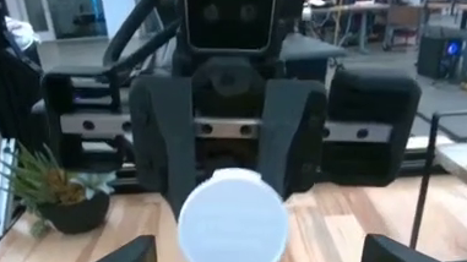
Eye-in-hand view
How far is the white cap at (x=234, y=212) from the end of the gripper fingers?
~0.9 in

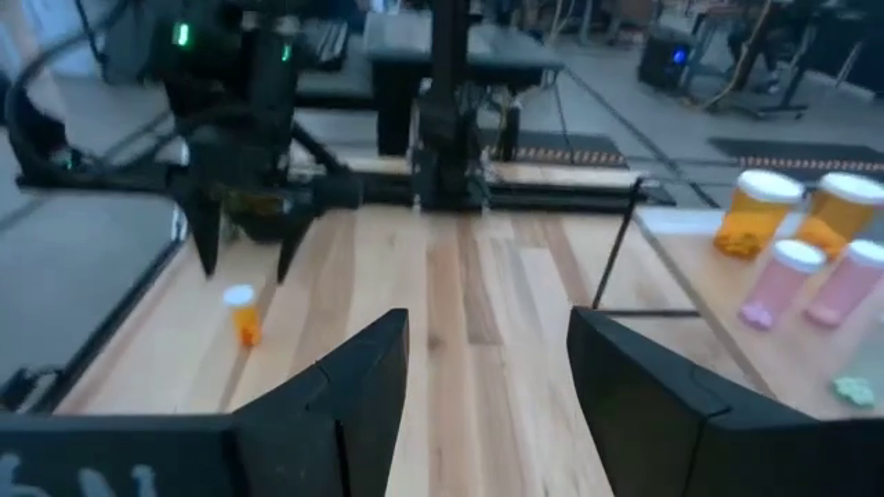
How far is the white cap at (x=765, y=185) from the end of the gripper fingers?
~14.4 in

